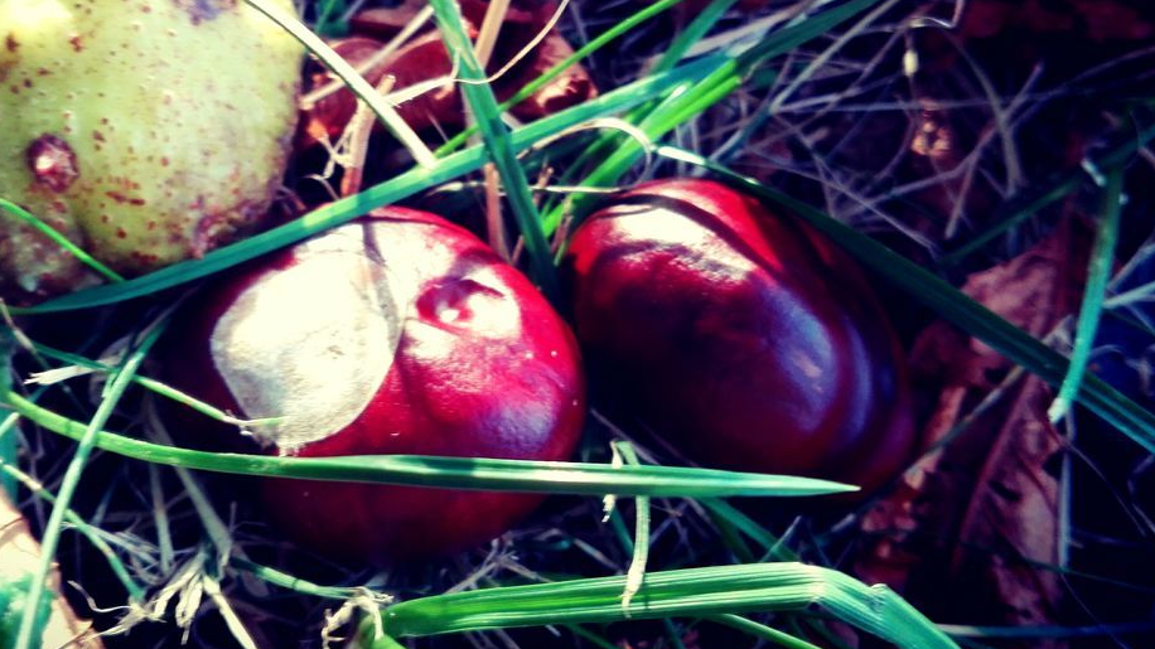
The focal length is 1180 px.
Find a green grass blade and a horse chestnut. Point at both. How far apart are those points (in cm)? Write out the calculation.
Green grass blade: at (446, 471), depth ~ 8.6 cm
Horse chestnut: at (388, 376), depth ~ 9.3 cm
Offset in the image plane ~ 0.8 cm
Depth offset = 9.3 - 8.6 = 0.7 cm
Distance = sqrt(offset in the image plane**2 + depth offset**2) = sqrt(0.8**2 + 0.7**2) = 1.1 cm
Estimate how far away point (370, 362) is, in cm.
9.4
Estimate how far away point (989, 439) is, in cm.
11.3
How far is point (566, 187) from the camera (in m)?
0.11
